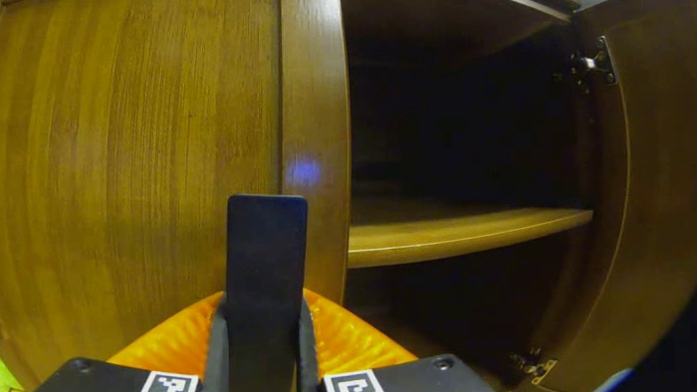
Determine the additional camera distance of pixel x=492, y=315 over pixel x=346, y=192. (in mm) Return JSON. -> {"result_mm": 253}
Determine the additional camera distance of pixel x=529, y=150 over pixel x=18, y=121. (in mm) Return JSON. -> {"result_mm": 245}
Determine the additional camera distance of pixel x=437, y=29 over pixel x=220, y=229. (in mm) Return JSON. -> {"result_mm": 160}
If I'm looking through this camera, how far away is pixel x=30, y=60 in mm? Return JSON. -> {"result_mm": 103}
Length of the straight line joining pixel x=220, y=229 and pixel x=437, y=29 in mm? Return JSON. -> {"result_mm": 329}
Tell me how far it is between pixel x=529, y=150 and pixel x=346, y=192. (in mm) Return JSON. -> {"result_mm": 306}
